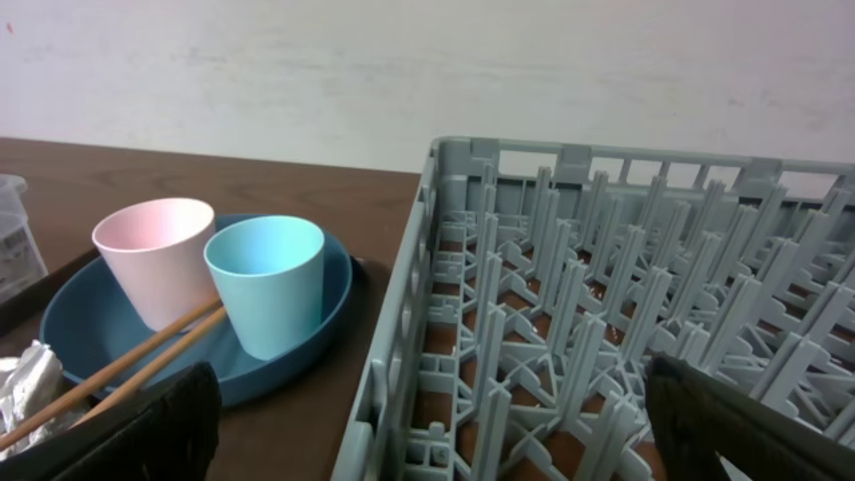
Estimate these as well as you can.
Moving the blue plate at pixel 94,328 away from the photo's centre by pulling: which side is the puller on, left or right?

left

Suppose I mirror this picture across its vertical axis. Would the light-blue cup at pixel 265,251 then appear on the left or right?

right

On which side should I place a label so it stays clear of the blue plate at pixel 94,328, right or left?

right

